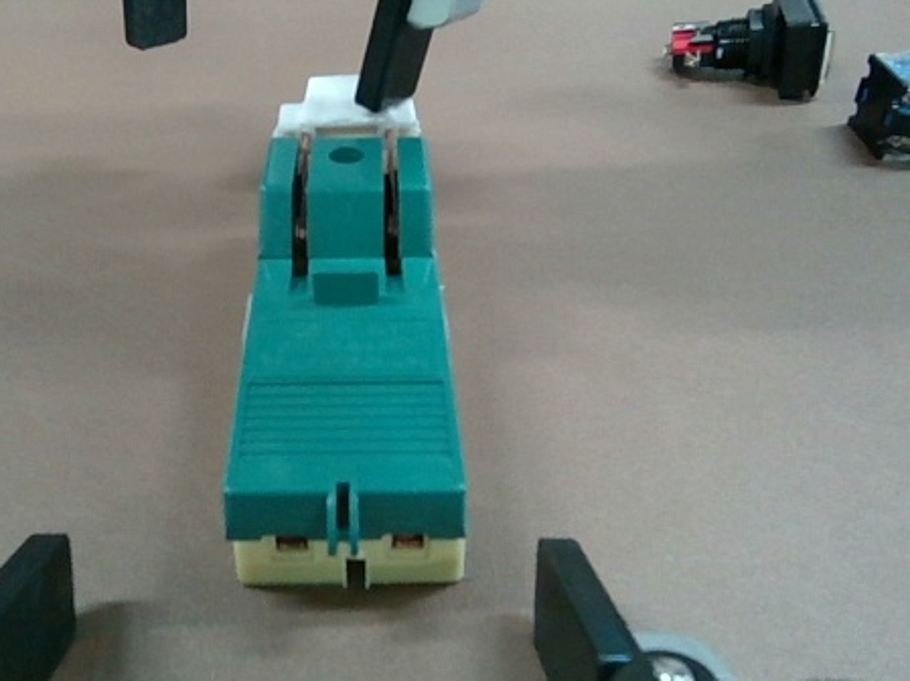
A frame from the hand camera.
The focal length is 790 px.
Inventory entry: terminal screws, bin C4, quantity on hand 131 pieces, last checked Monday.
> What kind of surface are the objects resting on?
A plain, flat brownish surface
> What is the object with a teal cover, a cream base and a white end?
It is an electrical knife switch.
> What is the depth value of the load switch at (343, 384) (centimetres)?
Approx. 15 cm.
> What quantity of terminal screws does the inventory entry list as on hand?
131 pieces
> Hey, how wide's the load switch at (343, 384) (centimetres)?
Approx. 4 cm.
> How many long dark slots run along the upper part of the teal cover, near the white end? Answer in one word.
Two
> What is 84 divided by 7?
12
